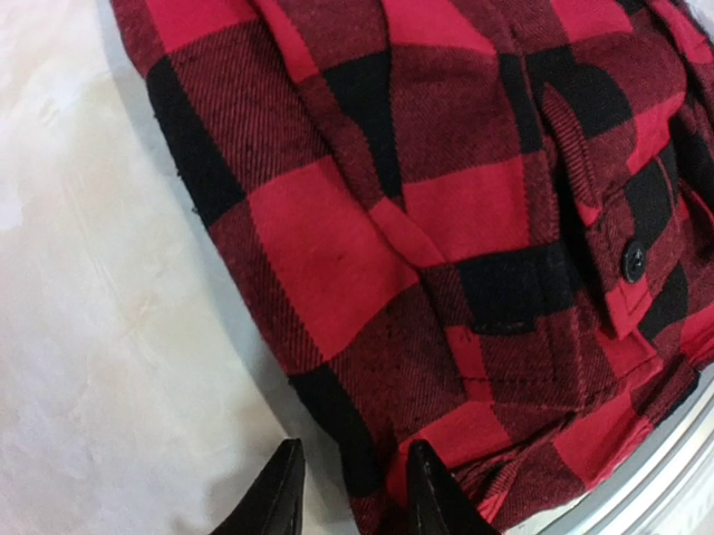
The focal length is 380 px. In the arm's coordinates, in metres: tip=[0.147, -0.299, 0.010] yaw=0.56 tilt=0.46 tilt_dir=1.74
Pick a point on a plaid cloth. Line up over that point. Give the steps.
Plaid cloth: pixel (452, 195)
Going straight down, the gripper lands at: (355, 458)
Error right in the picture ≈ 0.023 m
Error up in the picture ≈ 0.068 m
Picture right, in the arm's axes = (cos(yaw), sin(yaw)) = (cos(0.56), sin(0.56)) = (0.847, 0.531)
Picture up, in the arm's axes = (-sin(yaw), cos(yaw)) = (-0.531, 0.847)
Move = error right × picture right + error up × picture up = 0.023 × (0.847, 0.531) + 0.068 × (-0.531, 0.847) = (-0.017, 0.070) m
New position = tip + move = (0.147, -0.299) + (-0.017, 0.070) = (0.130, -0.229) m
Distance to move = √((-0.017)² + 0.070²) = 0.072 m
Lined up to begin with (within 0.02 m)? 0.072 ≥ 0.02, so no
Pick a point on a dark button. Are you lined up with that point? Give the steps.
Dark button: pixel (636, 256)
Going straight down, the gripper lands at: (355, 458)
Error right in the picture ≈ 0.087 m
Error up in the picture ≈ 0.054 m
Picture right, in the arm's axes = (cos(yaw), sin(yaw)) = (cos(0.56), sin(0.56)) = (0.847, 0.531)
Picture up, in the arm's axes = (-sin(yaw), cos(yaw)) = (-0.531, 0.847)
Move = error right × picture right + error up × picture up = 0.087 × (0.847, 0.531) + 0.054 × (-0.531, 0.847) = (0.045, 0.092) m
New position = tip + move = (0.147, -0.299) + (0.045, 0.092) = (0.192, -0.207) m
Distance to move = √(0.045² + 0.092²) = 0.102 m
Lined up (within 0.02 m)? 0.102 ≥ 0.02, so no
